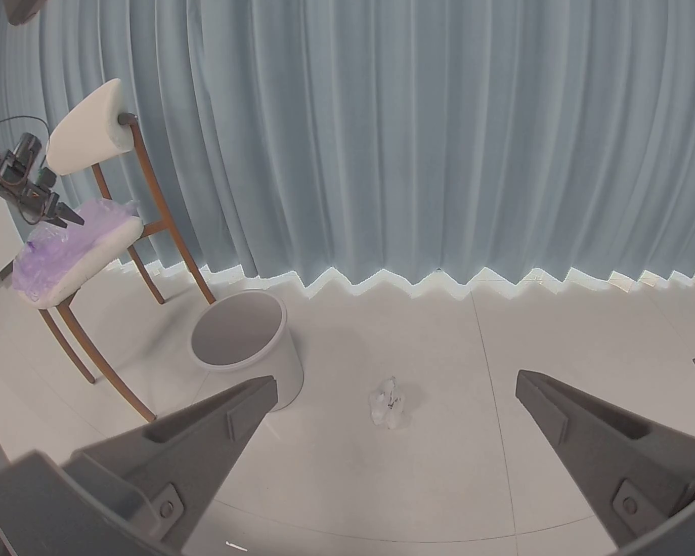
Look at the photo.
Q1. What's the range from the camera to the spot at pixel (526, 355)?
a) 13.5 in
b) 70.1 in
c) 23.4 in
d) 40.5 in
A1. c) 23.4 in

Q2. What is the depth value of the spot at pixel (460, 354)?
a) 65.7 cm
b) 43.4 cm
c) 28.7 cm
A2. a) 65.7 cm

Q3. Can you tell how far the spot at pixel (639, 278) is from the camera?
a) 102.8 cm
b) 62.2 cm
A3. b) 62.2 cm

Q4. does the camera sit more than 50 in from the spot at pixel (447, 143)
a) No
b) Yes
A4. a) No

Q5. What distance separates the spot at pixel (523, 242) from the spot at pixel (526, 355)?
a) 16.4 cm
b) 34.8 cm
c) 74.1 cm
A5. b) 34.8 cm

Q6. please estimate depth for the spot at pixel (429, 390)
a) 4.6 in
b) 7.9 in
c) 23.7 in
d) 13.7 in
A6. c) 23.7 in

